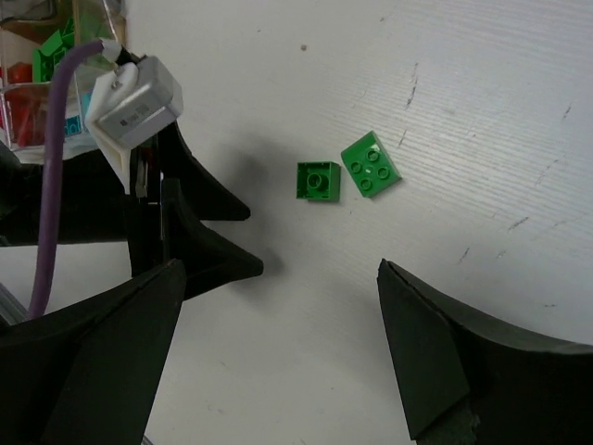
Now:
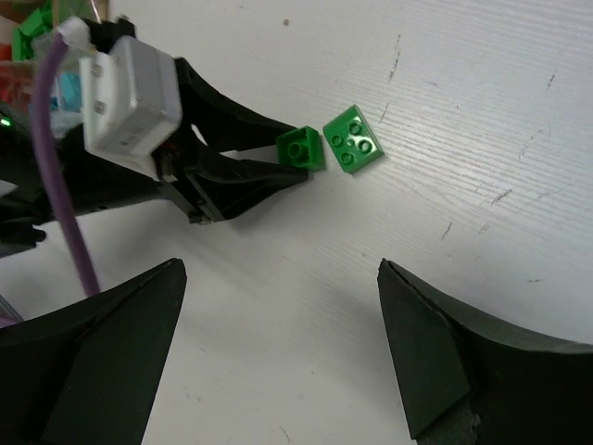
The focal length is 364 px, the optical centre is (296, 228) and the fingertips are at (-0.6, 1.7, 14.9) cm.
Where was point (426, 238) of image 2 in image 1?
[444, 262]
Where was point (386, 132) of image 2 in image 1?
[404, 157]
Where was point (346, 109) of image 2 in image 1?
[364, 135]
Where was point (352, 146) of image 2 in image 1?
[371, 173]
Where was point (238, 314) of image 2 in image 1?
[257, 331]
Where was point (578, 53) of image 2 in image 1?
out of view
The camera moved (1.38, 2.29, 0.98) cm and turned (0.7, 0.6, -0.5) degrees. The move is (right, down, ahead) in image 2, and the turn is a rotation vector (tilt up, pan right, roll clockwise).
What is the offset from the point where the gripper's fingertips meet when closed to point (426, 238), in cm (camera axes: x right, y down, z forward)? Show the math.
In image 1: (444, 262)
Lens distortion: small
With the camera's turn undone = (444, 262) rotated by (-0.7, -0.6, 0.5) degrees = (439, 268)
Parallax in y = 268 − 238 = 30 px
Pixels from centre = 268 − 228 = 40 px
Depth = (focal length × move down − pixels from centre × move ahead) / parallax = (364 × 2.29 − 40 × 0.98) / 30 = (833.56 − 39.2) / 30 = 794.36 / 30 = 26.5 cm
Right of the camera = (x − centre x) × depth / focal length = (426 − 296) × 26.5 / 364 = 9.5 cm
Down from the camera = (y − centre y) × depth / focal length = (238 − 228) × 26.5 / 364 = 0.7 cm
Offset = (right, down, depth) − fingertips = (9.5, 0.7, 26.5) − (-0.6, 1.7, 14.9) = (10.1, -1.0, 11.6) cm
Between the fingers? no
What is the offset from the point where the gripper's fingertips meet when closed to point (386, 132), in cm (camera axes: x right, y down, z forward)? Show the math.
In image 1: (404, 157)
Lens distortion: small
With the camera's turn undone = (404, 157) rotated by (-0.7, -0.6, 0.5) degrees = (400, 163)
Parallax in y = 163 − 132 = 31 px
Pixels from centre = 163 − 228 = -65 px
Depth = (focal length × move down − pixels from centre × move ahead) / parallax = (364 × 2.29 − (-65) × 0.98) / 31 = (833.56 − (-63.7)) / 31 = 897.26 / 31 = 28.9 cm
Right of the camera = (x − centre x) × depth / focal length = (386 − 296) × 28.9 / 364 = 7.1 cm
Down from the camera = (y − centre y) × depth / focal length = (132 − 228) × 28.9 / 364 = -7.6 cm
Offset = (right, down, depth) − fingertips = (7.1, -7.6, 28.9) − (-0.6, 1.7, 14.9) = (7.7, -9.3, 14.0) cm
Between the fingers? no
